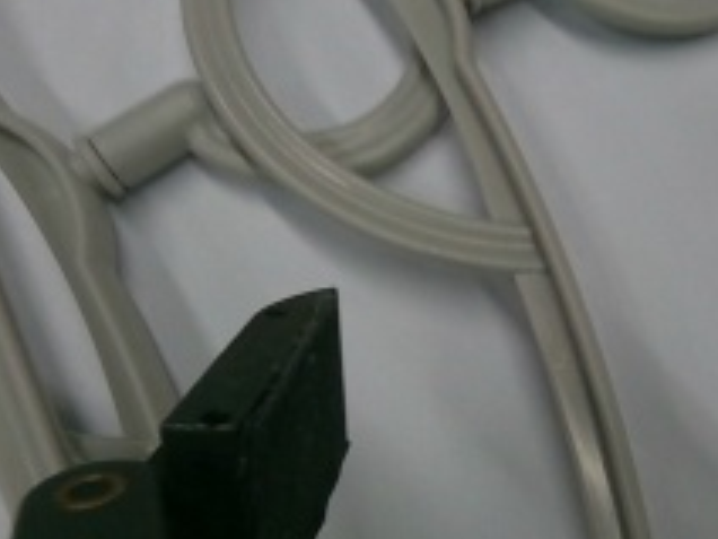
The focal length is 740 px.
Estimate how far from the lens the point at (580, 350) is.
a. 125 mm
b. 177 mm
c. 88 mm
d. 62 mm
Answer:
a.
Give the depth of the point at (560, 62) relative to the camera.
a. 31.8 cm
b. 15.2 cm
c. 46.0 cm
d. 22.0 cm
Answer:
b.
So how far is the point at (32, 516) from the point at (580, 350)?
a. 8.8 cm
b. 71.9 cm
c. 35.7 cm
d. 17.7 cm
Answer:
a.
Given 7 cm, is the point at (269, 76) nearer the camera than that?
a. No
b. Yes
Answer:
a.
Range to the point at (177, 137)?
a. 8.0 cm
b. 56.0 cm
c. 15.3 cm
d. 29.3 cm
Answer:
c.
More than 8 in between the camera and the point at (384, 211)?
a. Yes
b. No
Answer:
b.
